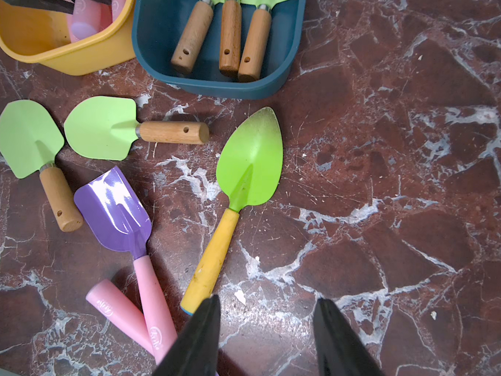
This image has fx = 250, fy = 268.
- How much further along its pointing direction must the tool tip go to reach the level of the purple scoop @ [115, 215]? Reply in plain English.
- 17.0 cm along the approach axis.
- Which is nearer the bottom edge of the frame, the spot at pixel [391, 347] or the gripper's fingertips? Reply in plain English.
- The spot at pixel [391, 347] is nearer the bottom of the frame than the gripper's fingertips.
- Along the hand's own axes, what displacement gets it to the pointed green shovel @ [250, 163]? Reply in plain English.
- Move the gripper 2.0 cm to the left, 3.5 cm down and 19.4 cm forward.
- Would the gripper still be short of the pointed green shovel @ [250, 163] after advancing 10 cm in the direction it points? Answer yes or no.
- Yes
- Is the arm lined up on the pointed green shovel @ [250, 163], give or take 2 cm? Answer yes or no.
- No
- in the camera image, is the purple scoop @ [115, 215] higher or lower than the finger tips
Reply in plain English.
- In the camera image, the purple scoop @ [115, 215] appears higher than the finger tips.
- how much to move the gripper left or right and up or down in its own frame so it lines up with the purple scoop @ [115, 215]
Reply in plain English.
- The alignment correction needed for the purple scoop @ [115, 215] in the gripper frame is 17.6 cm to the left and 8.7 cm down.
